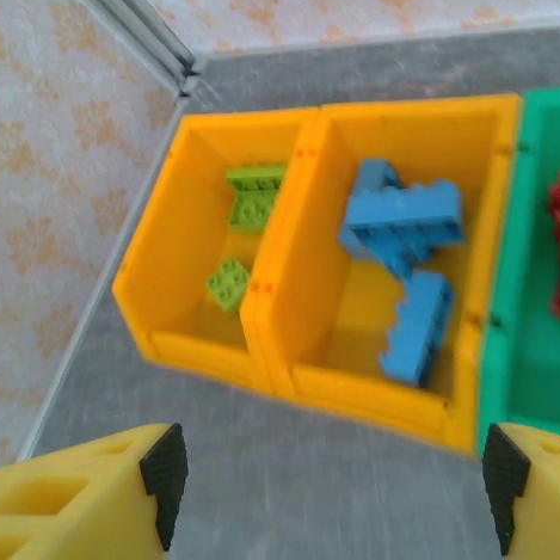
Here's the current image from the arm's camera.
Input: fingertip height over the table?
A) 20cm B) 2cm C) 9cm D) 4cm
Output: A)
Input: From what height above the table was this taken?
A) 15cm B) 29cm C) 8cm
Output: B)
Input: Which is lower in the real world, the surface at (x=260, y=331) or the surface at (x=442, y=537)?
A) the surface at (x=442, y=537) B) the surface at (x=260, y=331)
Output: A)
